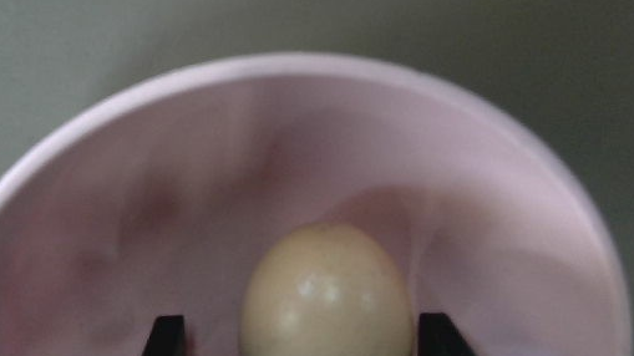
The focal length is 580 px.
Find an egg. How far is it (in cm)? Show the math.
Position in the image: (328, 327)
Edge pixels: (239, 328), (414, 328)
Apparent size = 414 - 239 = 175 px
Real size ≈ 3.8 cm
Distance from the camera = focal length * real size / apparent size = 580 * 3.8 / 175 = 12.6 cm
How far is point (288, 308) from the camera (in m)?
0.12
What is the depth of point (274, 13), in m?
0.14
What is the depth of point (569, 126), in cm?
15.9
